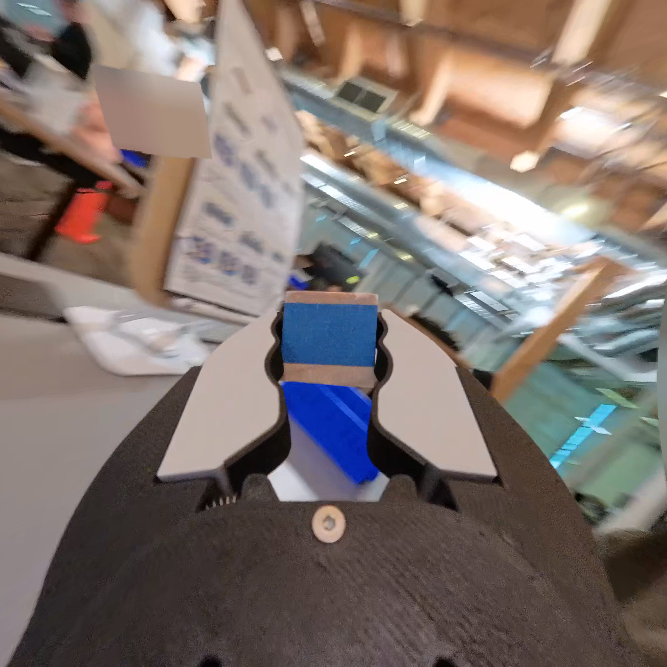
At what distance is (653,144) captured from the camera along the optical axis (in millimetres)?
2225

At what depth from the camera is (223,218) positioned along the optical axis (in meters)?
0.415

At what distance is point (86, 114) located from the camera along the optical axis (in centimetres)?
142.7

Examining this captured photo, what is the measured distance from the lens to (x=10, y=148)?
1.161 m

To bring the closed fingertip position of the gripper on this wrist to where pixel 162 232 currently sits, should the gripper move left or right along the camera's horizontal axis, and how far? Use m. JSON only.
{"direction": "left", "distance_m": 0.206}

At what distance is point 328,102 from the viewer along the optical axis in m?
3.141

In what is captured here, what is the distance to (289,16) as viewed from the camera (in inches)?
143.64

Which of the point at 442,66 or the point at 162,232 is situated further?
the point at 442,66

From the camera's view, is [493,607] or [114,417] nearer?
[493,607]

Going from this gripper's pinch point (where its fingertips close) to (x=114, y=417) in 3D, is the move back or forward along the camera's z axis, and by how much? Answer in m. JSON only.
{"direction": "forward", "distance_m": 0.188}

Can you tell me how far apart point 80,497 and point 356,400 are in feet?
2.015

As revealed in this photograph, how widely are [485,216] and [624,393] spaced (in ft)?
10.971

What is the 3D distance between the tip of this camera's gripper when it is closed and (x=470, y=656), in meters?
0.121

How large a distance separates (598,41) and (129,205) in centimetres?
473.6

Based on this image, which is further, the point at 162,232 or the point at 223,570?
the point at 162,232

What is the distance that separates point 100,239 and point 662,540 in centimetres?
375.4

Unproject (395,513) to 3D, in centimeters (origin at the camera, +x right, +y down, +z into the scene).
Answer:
(1.1, 3.3, 5.1)

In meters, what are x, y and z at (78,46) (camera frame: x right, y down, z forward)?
(-2.117, -2.382, 2.322)

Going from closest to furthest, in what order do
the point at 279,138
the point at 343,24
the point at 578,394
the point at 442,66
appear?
the point at 279,138, the point at 442,66, the point at 343,24, the point at 578,394

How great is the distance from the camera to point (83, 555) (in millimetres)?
49

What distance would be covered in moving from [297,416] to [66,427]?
404mm

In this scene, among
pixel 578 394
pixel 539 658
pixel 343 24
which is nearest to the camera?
pixel 539 658

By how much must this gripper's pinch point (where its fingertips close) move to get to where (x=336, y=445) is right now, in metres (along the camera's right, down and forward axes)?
(0.007, 0.247, 0.448)

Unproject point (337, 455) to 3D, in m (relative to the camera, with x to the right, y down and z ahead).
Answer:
(0.008, 0.258, 0.592)

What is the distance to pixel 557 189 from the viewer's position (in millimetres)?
2364

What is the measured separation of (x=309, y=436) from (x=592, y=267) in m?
3.849

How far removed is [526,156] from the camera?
2603mm
